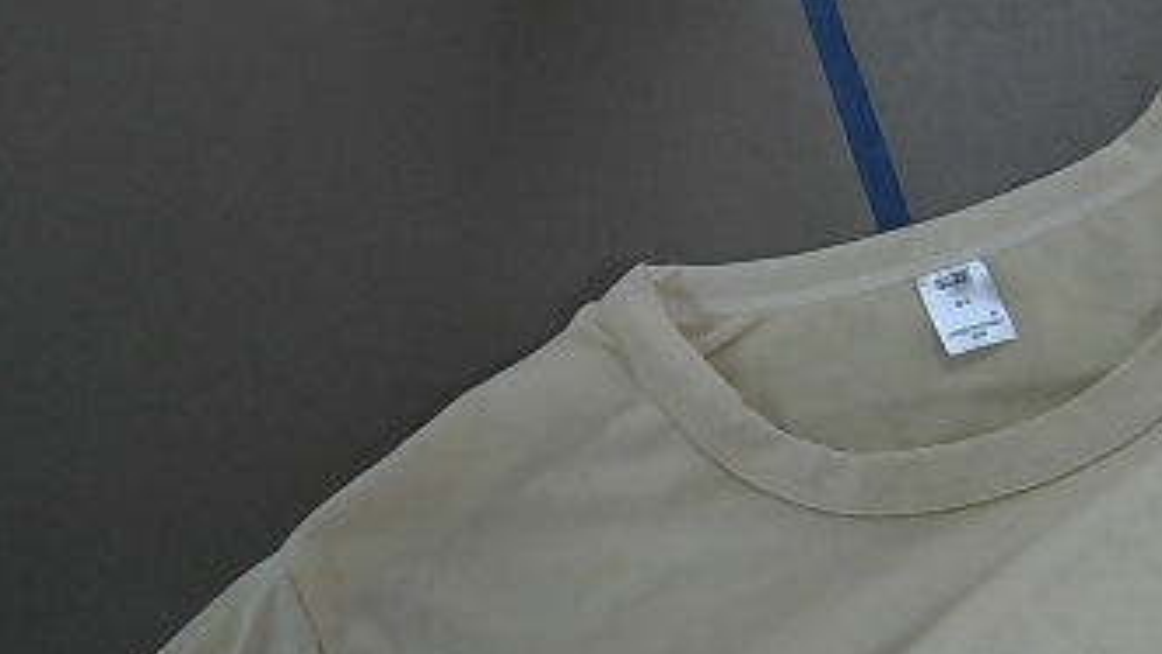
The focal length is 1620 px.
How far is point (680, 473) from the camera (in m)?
0.455
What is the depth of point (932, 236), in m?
0.469
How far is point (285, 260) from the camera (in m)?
0.496
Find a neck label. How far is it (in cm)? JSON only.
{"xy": [964, 302], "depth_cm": 46.1}
